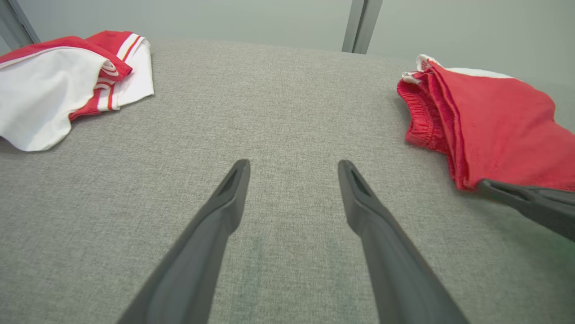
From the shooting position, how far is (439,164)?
0.623 feet

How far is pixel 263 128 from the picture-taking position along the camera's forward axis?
207mm

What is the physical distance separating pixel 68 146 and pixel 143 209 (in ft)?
0.35

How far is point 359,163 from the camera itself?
0.19 m

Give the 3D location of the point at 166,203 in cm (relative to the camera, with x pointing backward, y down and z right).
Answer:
(-15.4, 3.4, -8.6)

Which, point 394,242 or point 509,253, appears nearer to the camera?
point 394,242

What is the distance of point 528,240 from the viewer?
15.0 cm

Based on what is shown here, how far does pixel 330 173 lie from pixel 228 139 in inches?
3.74

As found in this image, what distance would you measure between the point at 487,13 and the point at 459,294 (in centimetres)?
78.0

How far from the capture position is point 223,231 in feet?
0.24

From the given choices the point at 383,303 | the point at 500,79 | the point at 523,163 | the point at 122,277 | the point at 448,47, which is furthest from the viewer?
the point at 448,47

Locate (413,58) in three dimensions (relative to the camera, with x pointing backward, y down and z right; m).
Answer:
(-0.659, -0.297, 0.385)

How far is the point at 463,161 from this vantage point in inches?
6.54

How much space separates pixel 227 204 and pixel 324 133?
0.15m

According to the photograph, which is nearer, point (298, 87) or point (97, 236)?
point (97, 236)

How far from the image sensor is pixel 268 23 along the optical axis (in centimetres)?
61.1

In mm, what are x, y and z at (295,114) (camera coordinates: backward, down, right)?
(-225, -42, 8)

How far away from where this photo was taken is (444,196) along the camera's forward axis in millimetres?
169

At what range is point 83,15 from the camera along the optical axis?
0.60 metres

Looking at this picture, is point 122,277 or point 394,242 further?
point 122,277

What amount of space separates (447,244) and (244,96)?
0.735 ft

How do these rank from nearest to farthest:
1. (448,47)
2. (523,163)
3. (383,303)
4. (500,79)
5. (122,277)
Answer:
(383,303), (122,277), (523,163), (500,79), (448,47)

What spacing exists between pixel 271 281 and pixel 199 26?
2.331 feet
